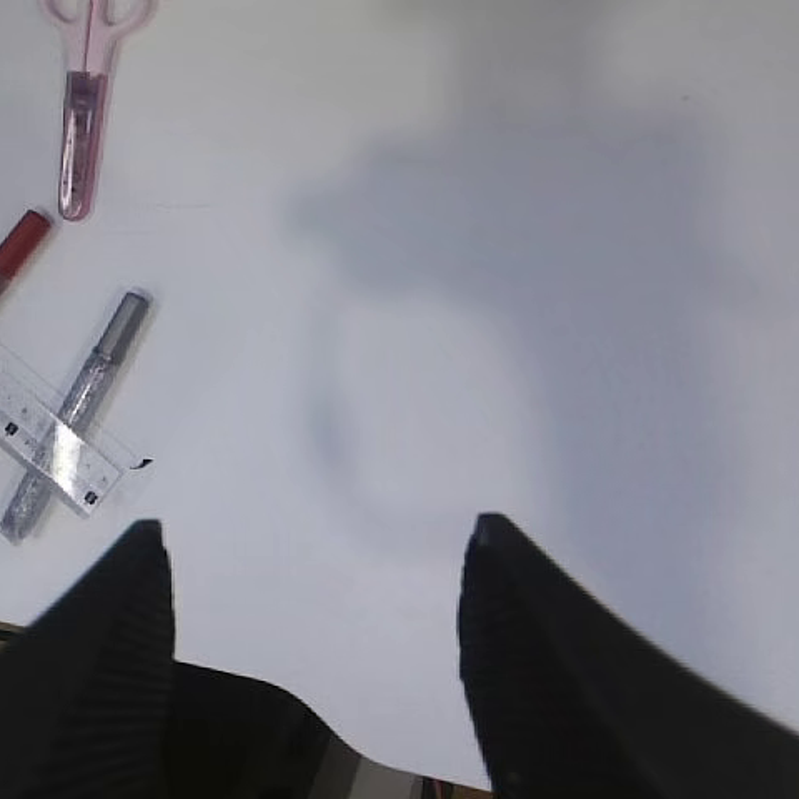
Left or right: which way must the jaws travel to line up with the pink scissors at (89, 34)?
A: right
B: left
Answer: B
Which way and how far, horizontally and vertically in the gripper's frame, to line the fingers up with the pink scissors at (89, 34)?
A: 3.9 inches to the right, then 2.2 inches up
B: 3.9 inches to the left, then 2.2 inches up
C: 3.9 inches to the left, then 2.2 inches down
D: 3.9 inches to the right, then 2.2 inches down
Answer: B
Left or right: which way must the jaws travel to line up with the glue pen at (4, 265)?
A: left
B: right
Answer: A
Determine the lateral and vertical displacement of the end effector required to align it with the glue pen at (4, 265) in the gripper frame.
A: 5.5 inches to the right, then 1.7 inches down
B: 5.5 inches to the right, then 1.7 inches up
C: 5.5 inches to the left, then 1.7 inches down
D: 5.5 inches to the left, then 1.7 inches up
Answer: C
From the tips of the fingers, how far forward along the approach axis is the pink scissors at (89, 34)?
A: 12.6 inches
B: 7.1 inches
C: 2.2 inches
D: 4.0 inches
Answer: A
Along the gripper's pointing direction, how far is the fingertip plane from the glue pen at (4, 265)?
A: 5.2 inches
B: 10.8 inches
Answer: B
